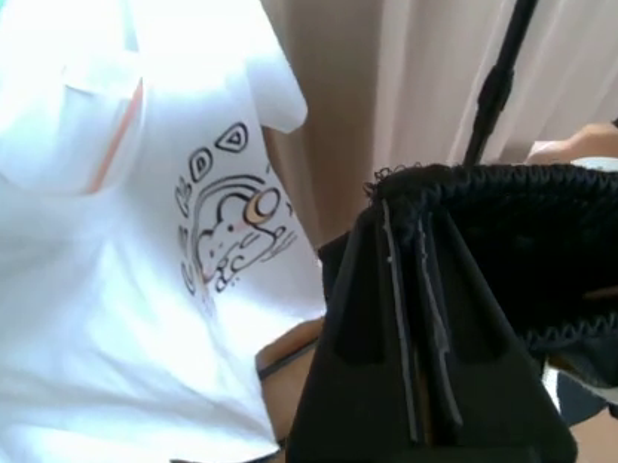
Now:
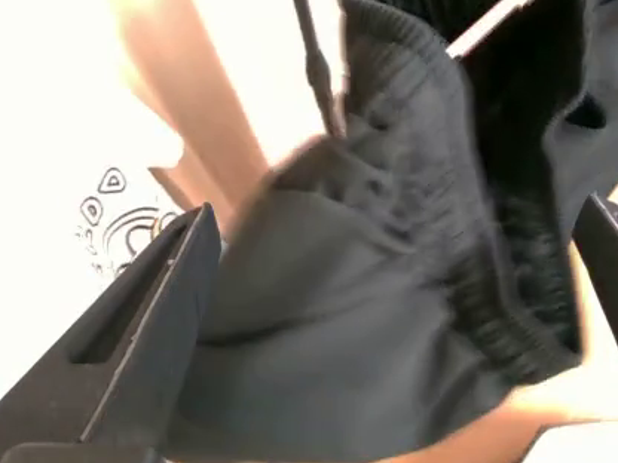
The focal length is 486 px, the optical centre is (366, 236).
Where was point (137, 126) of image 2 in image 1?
[271, 79]
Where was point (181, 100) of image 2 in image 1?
[313, 61]
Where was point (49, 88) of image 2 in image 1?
[208, 7]
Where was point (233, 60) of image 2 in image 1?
[391, 38]
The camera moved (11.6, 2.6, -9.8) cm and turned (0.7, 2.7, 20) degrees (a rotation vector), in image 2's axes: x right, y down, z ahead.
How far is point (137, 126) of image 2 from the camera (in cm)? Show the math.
Match in image 1: (271, 79)
Lens distortion: small
Without the rotation = (271, 79) rotated by (-0.7, -2.7, -20) degrees = (200, 130)
Disparity in x = 200 - 137 = 63 px
Pixels from centre = 200 - 366 = -166 px
Depth = (focal length * move right - pixels from centre * move ahead) / disparity = (486 * 11.6 - (-166) * (-9.8)) / 63 = (5637.6 - 1626.8) / 63 = 4010.8 / 63 = 63.7 cm
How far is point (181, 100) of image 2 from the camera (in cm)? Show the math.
Match in image 1: (313, 61)
Lens distortion: small
Without the rotation = (313, 61) rotated by (-0.7, -2.7, -20) degrees = (234, 99)
Disparity in x = 234 - 181 = 53 px
Pixels from centre = 234 - 366 = -132 px
Depth = (focal length * move right - pixels from centre * move ahead) / disparity = (486 * 11.6 - (-132) * (-9.8)) / 53 = (5637.6 - 1293.6) / 53 = 4344 / 53 = 82.0 cm
